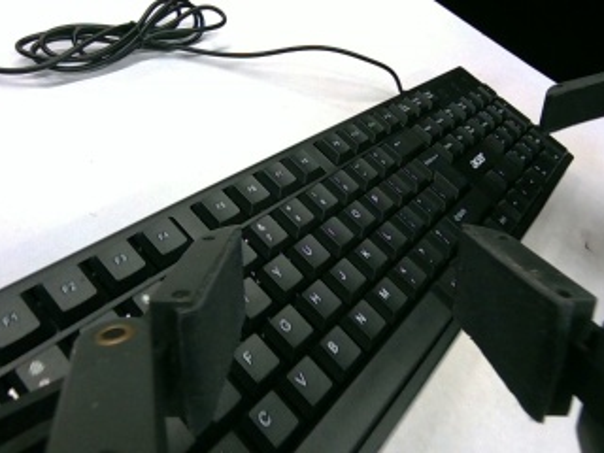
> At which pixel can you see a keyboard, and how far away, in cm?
x=333, y=236, 19.2 centimetres
